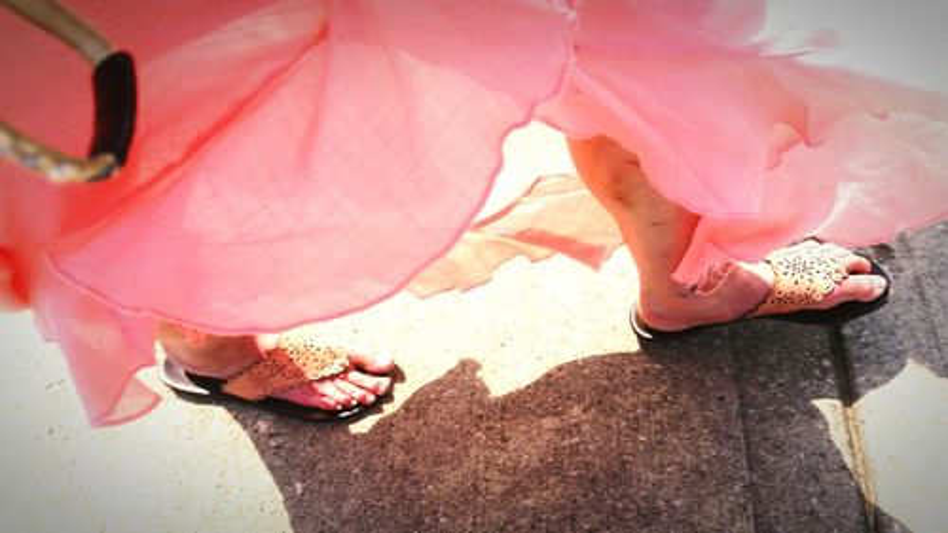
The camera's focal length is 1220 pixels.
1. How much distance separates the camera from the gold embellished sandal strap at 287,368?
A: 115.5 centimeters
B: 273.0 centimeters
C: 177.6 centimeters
A: 115.5 centimeters
